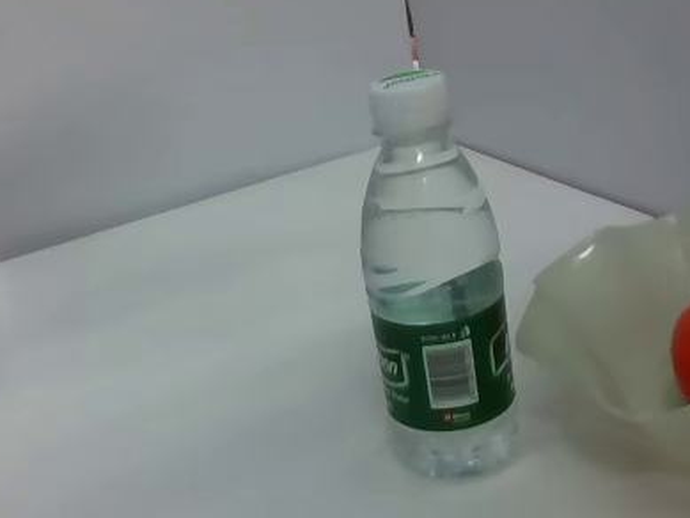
Is the separation between pixel [449, 364] and the camera under 800 mm? True or false?
=> true
How much larger is the depth of pixel [226, 89] than that of pixel [295, 293]? Roughly is fine. Tell me briefly.
=> 194 mm farther.
For the log: distance between pixel [226, 89] and pixel [295, 293]? Roughly is fine. Tell me briefly.
=> About 262 mm apart.
Which is the more faraway one, pixel [346, 242] or pixel [87, 368]? Answer in a sentence.
=> Pixel [346, 242] is further.
closer to camera: pixel [215, 291] or pixel [263, 492]? Answer in a sentence.
=> Pixel [263, 492] is nearer the lens.
Pixel [346, 242] from pixel [449, 364], distance? Roughly is fine. Tell me briefly.
=> Estimated: 331 mm.
